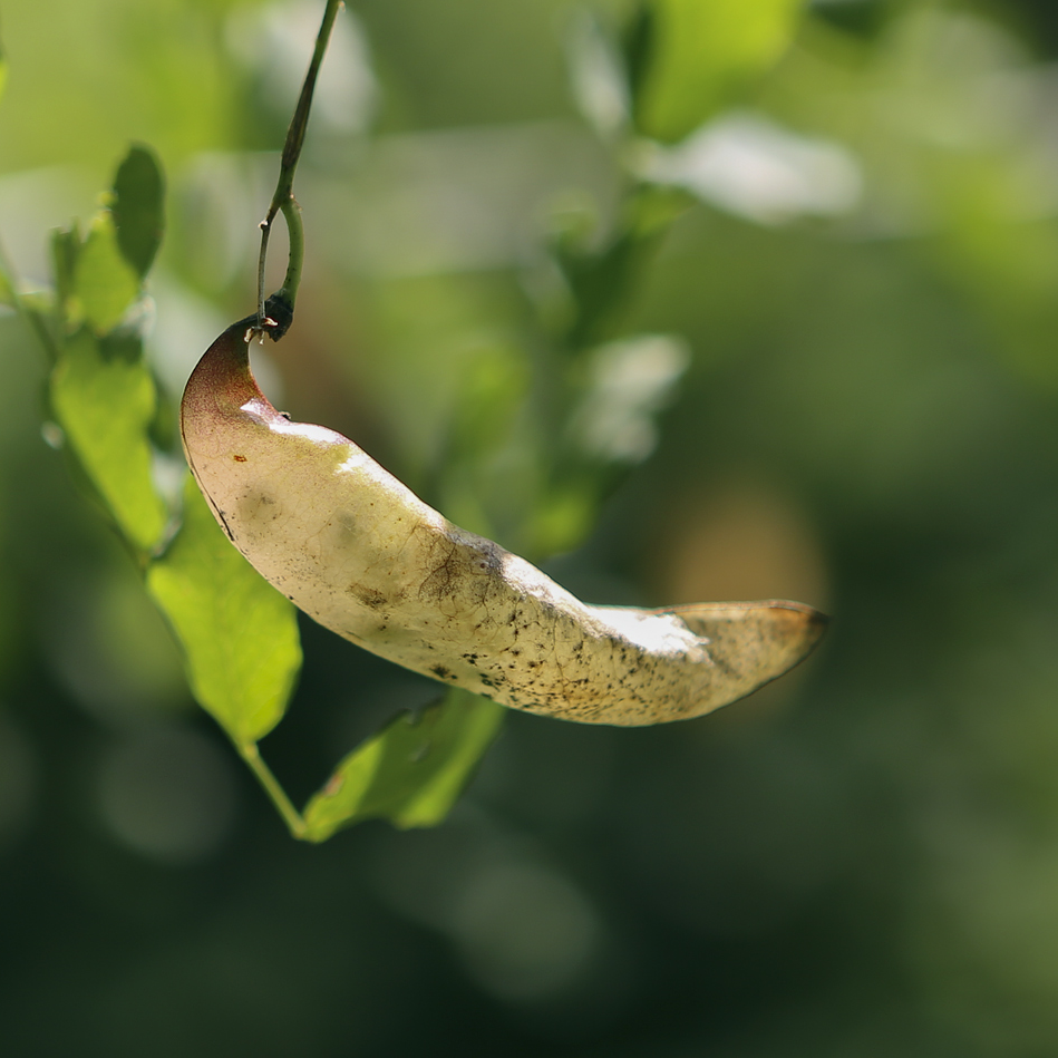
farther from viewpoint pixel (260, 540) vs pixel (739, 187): Pixel (739, 187).
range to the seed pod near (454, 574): 24 cm.
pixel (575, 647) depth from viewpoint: 24 cm.
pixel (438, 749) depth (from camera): 27 cm.
